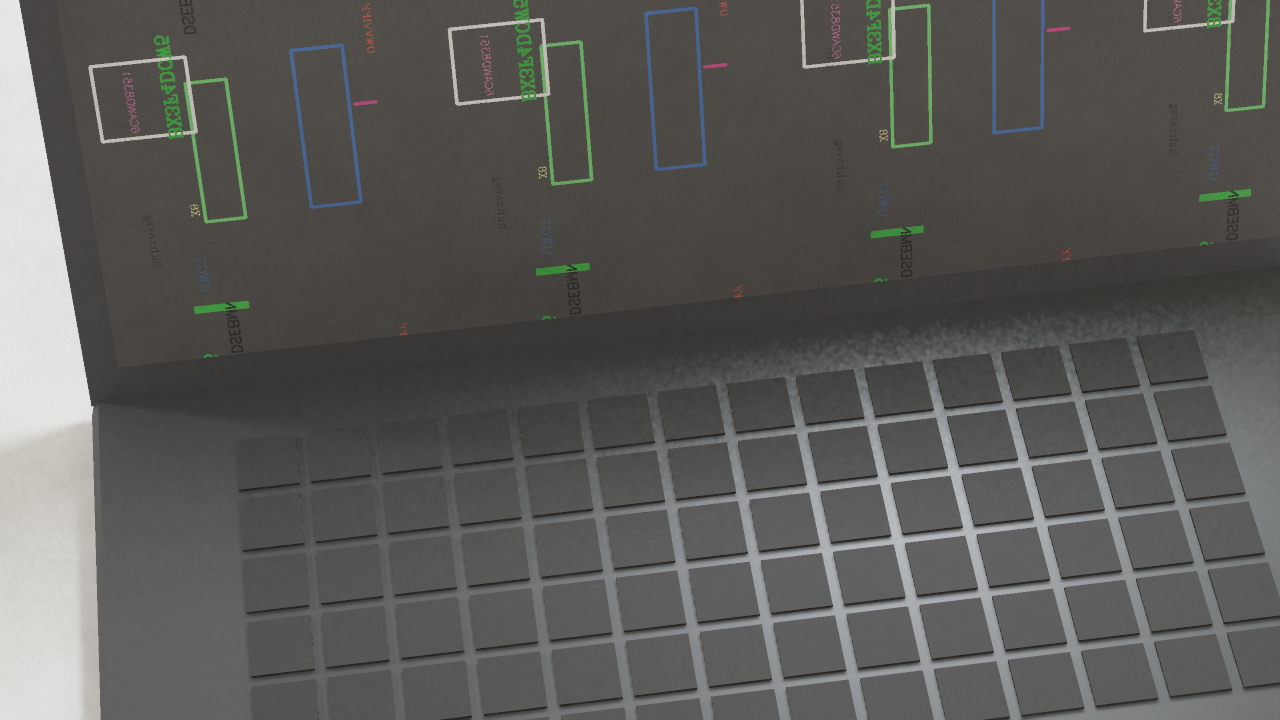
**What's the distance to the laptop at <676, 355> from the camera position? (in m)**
0.763 meters

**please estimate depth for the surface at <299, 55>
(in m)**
0.715 meters

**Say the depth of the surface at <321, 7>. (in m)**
0.710 meters

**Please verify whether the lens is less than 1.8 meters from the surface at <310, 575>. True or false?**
true

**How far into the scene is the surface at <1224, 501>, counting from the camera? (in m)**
0.734 meters

